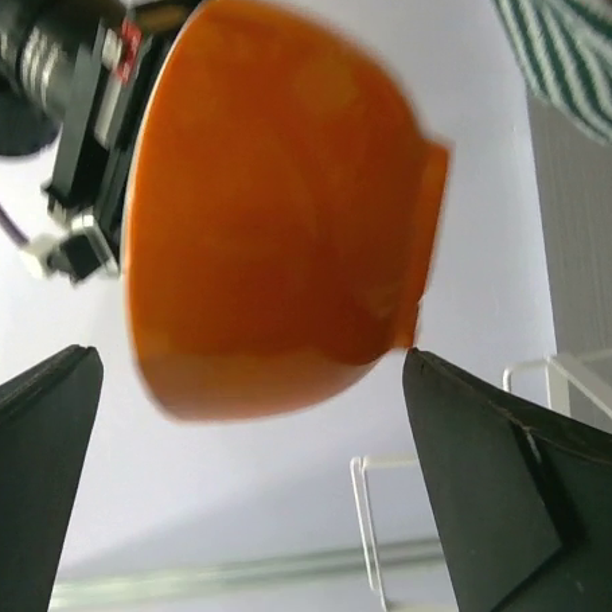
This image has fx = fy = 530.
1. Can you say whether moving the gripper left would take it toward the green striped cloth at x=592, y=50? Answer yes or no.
No
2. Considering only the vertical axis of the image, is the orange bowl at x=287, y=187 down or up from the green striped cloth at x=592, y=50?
Down
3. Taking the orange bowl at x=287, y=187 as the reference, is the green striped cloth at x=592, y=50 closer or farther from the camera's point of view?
Farther
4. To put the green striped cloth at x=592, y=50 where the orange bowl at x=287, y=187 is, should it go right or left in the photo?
Left
